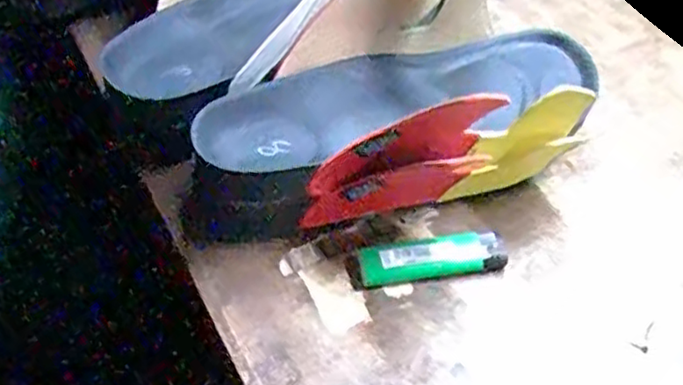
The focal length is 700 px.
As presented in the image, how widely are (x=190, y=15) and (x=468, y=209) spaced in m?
0.217

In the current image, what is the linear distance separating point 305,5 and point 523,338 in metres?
0.220

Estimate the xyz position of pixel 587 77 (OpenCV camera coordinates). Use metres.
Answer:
(0.156, -0.072, 0.442)

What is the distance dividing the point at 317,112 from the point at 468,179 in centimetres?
9.6

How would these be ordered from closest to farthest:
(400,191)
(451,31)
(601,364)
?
(601,364), (400,191), (451,31)

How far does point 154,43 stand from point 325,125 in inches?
4.86

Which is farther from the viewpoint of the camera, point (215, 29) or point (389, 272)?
point (215, 29)

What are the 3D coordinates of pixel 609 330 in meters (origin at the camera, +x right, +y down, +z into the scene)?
(0.139, 0.071, 0.362)

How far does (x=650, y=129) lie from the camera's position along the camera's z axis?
1.496ft

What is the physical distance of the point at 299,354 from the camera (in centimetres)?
35.3

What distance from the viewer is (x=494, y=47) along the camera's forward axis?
1.504ft

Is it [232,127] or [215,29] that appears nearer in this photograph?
[232,127]

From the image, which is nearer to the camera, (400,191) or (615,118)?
(400,191)

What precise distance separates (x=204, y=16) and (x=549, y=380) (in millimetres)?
306

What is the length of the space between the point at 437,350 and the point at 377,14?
0.201 meters

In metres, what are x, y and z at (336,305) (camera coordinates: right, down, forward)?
(-0.003, 0.060, 0.375)

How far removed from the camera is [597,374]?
13.58 inches

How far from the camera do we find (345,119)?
16.25 inches

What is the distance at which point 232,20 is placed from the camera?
47.5cm

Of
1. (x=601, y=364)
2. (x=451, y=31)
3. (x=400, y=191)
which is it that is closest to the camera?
(x=601, y=364)

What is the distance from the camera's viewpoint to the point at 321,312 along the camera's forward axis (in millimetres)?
372

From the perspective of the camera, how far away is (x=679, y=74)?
49.2cm

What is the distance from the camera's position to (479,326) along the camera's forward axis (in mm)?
365
